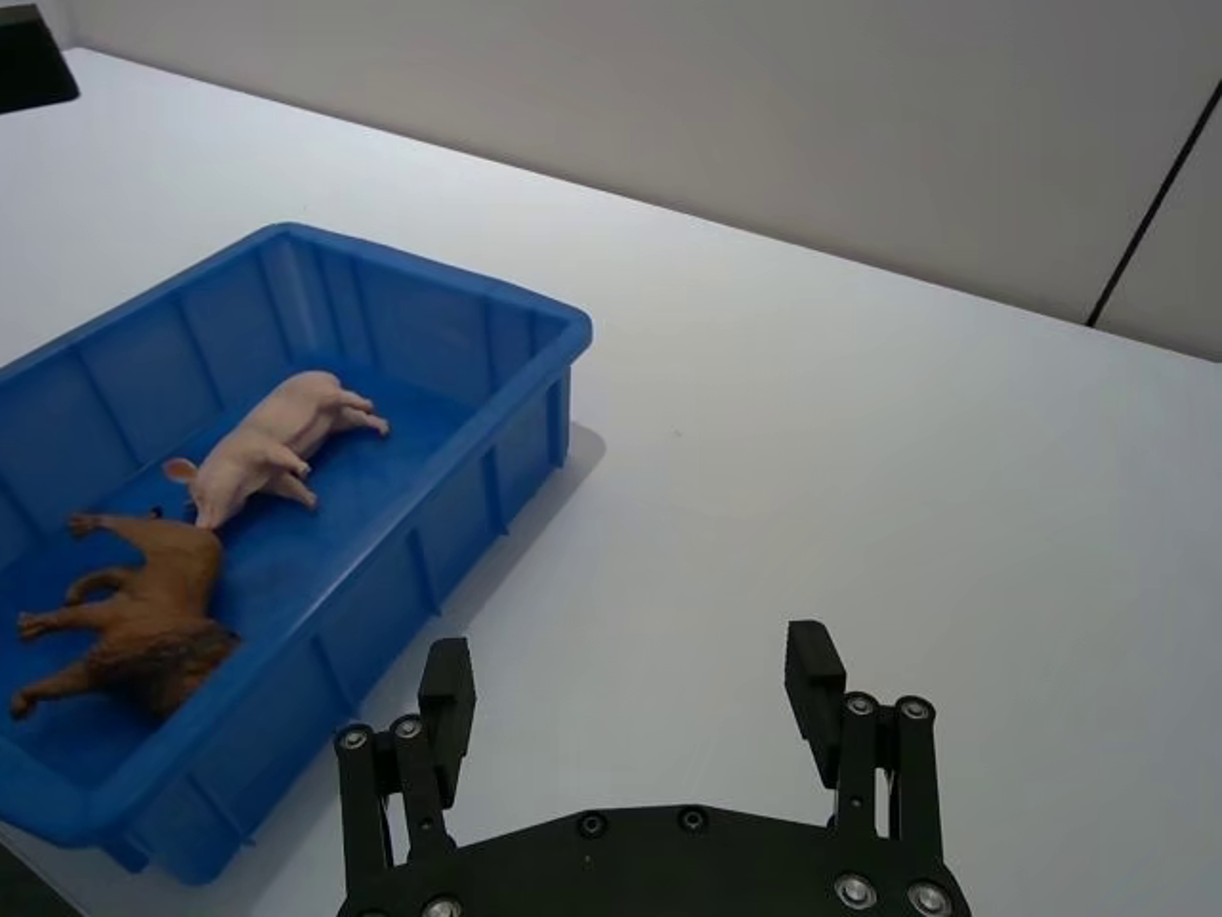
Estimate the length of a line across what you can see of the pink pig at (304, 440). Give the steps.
Actual size ≈ 8.6 cm
Opposite edges: (198, 513), (365, 399)
Size in the image = √((365 - 198)² + (513 - 399)²) = 202 px
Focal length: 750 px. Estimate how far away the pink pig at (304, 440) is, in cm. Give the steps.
Depth = focal length × actual size / size in the image = 750 × 8.6 / 202 = 31.9 cm
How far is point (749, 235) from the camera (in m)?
0.522
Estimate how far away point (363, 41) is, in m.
0.600
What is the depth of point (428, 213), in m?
0.528
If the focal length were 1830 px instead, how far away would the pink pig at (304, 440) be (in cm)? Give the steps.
Depth = focal length × actual size / size in the image = 1830 × 8.6 / 202 = 77.9 cm
